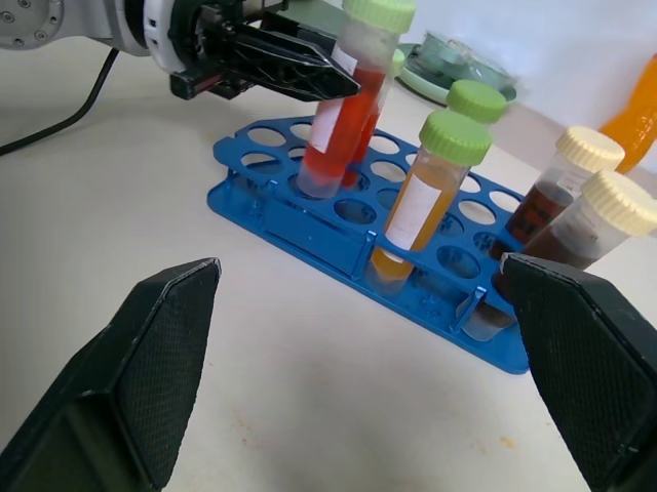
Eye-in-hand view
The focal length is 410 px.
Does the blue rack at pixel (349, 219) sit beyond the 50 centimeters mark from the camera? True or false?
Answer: False.
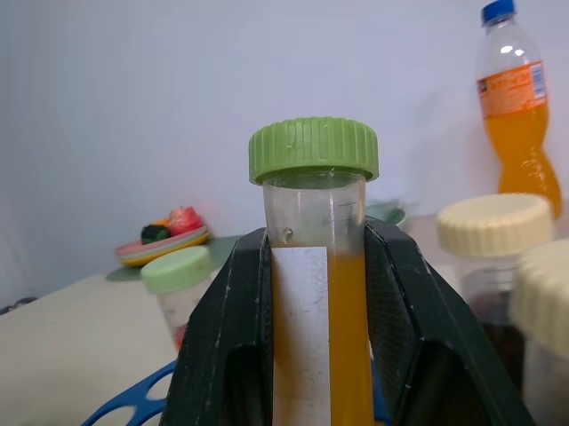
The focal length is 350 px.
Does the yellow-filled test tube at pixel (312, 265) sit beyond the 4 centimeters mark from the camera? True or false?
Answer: True.
